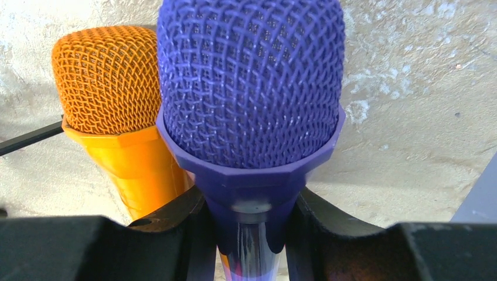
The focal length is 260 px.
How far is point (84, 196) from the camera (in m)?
0.180
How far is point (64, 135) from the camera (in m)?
0.152
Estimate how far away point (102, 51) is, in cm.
8.4
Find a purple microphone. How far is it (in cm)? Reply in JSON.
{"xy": [251, 119], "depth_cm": 6.1}
